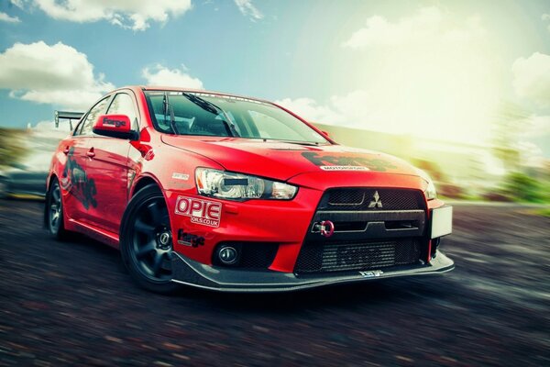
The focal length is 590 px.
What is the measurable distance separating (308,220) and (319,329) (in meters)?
0.60

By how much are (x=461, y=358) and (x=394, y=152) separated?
8.65m

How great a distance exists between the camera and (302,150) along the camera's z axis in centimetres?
390

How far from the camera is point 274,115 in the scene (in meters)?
5.24

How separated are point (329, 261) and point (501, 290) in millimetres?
1718

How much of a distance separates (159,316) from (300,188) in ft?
3.48

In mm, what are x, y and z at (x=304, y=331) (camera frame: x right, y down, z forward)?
(158, 785, 3104)

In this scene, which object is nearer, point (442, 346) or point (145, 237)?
point (442, 346)

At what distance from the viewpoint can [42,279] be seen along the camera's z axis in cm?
397

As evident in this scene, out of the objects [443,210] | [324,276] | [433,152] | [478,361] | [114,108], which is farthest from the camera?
[433,152]

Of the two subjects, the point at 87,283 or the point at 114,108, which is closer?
the point at 87,283

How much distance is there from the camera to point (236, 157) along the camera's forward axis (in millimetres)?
3410

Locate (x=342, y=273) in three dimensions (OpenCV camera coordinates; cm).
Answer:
(40, 53, 346)

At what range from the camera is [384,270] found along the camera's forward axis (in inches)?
144

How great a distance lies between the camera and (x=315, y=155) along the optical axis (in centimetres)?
373

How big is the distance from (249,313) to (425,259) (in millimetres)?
1300

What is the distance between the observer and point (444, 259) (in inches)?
164

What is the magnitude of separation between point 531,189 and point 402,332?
900cm

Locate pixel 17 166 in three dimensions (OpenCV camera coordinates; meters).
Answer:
(-3.90, -0.26, 8.88)

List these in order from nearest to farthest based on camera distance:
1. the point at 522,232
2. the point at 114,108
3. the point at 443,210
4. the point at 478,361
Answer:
the point at 478,361 → the point at 443,210 → the point at 114,108 → the point at 522,232

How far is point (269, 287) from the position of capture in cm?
323

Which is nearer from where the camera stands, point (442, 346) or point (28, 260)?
point (442, 346)

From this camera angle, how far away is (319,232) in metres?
3.33
